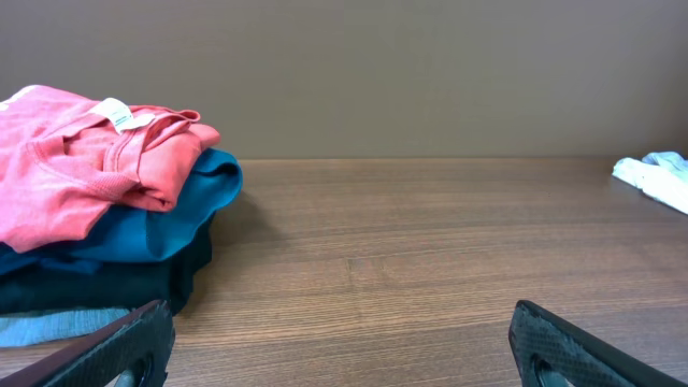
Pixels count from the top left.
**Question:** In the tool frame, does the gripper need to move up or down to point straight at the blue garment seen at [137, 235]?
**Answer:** down

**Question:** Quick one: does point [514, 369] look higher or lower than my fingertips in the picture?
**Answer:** lower

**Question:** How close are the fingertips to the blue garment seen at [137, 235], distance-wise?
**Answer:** 0.23 m

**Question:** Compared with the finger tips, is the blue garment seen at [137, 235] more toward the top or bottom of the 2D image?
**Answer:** top

